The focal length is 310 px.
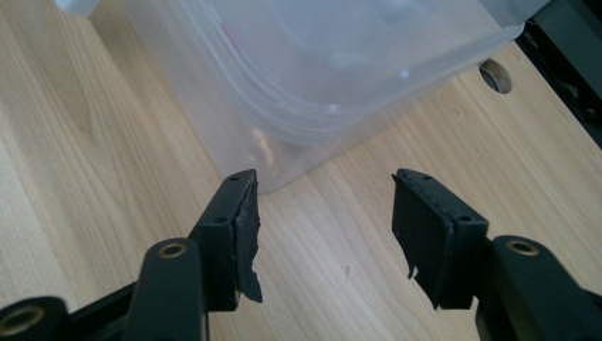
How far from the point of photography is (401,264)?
22.3 centimetres

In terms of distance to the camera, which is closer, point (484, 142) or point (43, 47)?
point (43, 47)

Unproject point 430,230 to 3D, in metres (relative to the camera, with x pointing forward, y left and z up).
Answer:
(0.079, -0.033, -0.015)

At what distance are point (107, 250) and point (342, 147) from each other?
16.7 cm

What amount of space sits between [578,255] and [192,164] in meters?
0.357

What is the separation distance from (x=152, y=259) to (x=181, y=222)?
0.416 feet

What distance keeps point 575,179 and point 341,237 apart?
0.982 feet

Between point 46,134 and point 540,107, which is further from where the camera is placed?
point 540,107

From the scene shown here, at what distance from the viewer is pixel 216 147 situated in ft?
0.682

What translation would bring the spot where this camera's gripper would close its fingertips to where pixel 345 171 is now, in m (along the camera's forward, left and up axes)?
(0.124, -0.026, 0.006)

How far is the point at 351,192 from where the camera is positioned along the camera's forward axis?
231 mm

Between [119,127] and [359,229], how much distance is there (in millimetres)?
173

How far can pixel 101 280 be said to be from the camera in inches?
6.30

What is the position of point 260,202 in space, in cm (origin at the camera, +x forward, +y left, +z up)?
(20.4, 2.6, -2.1)

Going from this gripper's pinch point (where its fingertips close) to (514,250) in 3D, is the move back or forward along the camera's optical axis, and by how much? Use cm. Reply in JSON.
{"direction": "back", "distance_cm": 4.7}

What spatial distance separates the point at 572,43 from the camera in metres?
1.268

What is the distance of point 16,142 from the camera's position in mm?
170

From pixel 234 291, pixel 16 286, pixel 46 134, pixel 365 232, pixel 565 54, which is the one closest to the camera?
pixel 234 291

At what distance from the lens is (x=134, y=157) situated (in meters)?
0.188

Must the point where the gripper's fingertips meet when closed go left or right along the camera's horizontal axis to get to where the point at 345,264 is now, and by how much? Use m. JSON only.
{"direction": "right", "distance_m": 0.022}

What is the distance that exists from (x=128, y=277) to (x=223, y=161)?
0.086 metres

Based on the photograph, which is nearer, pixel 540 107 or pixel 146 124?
pixel 146 124

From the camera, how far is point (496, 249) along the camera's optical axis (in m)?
0.066

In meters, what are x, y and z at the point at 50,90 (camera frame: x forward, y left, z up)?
(0.185, 0.151, 0.049)

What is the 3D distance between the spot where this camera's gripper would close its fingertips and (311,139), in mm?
29

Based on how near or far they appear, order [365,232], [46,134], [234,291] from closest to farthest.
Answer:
1. [234,291]
2. [46,134]
3. [365,232]

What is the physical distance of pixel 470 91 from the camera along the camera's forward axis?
328 mm
